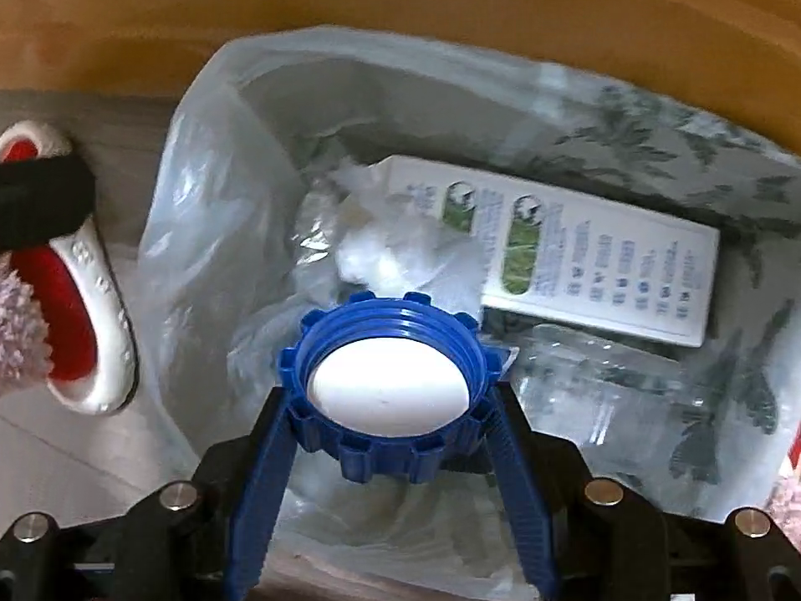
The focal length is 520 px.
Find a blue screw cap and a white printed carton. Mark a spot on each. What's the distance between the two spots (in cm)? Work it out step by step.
Blue screw cap: at (386, 384), depth ≈ 12.6 cm
White printed carton: at (596, 256), depth ≈ 26.2 cm
Offset across the image ≈ 11.7 cm
Depth offset = 26.2 − 12.6 = 13.6 cm
Straight-line distance = √(offset across the image² + depth offset²) = √(11.7² + 13.6²) = 17.9 cm
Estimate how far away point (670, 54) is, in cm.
13.9
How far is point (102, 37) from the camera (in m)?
0.22
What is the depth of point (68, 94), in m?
0.41
